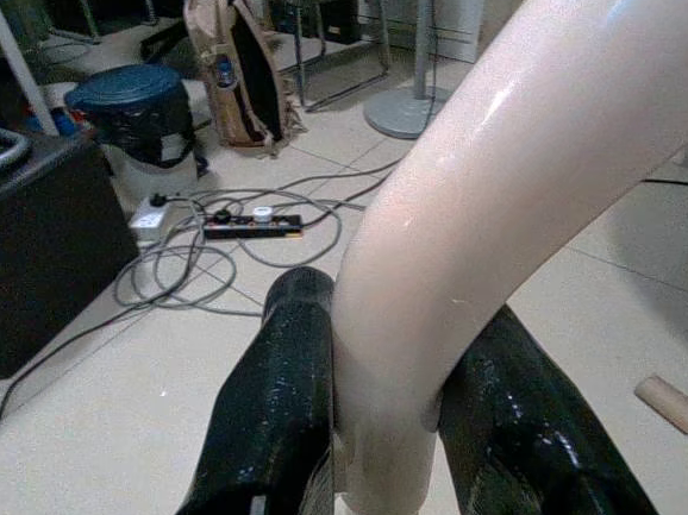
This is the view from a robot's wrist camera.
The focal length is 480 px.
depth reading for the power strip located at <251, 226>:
107.6 cm
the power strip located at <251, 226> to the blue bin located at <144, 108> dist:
33.8 cm
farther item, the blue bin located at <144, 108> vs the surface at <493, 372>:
the blue bin located at <144, 108>
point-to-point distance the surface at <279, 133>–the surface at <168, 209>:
40.2 cm
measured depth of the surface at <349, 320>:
6.7 cm
